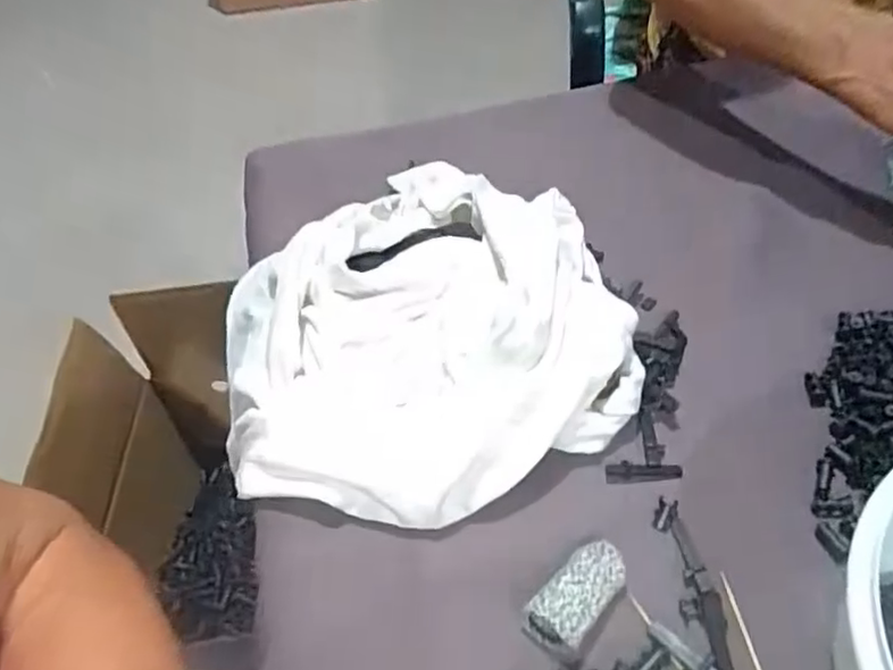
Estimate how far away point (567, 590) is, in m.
0.282
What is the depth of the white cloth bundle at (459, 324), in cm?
36.3
